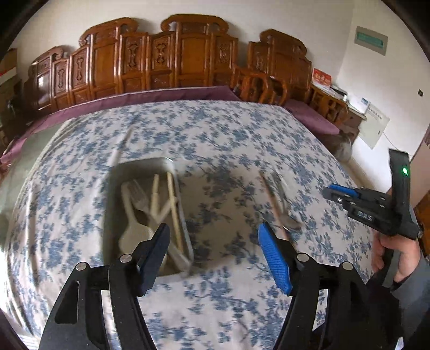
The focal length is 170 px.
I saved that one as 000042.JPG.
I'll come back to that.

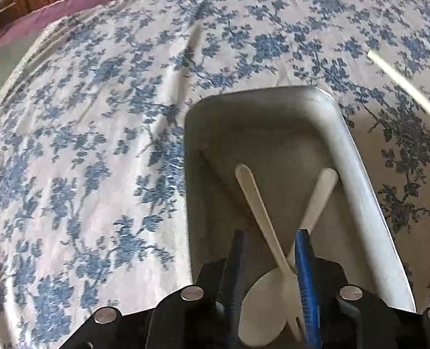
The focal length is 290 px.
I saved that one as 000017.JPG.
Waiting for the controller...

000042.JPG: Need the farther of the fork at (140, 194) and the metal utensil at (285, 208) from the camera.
I'd go with the metal utensil.

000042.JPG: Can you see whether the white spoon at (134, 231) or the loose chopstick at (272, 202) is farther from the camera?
The loose chopstick, it's more distant.

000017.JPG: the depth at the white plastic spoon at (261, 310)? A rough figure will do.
168 millimeters or so.

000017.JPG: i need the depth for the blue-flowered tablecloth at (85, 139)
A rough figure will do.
The depth is 305 millimeters.

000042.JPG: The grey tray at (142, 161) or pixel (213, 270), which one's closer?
Closer: pixel (213, 270)

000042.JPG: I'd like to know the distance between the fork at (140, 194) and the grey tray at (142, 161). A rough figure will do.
Estimated: 61 millimeters.

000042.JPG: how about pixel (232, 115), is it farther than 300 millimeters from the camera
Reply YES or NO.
YES

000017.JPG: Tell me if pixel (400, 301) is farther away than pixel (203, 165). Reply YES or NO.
NO

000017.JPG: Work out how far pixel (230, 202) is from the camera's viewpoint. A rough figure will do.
About 236 millimeters from the camera.

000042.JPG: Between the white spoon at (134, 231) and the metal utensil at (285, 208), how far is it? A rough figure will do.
They're about 285 millimeters apart.

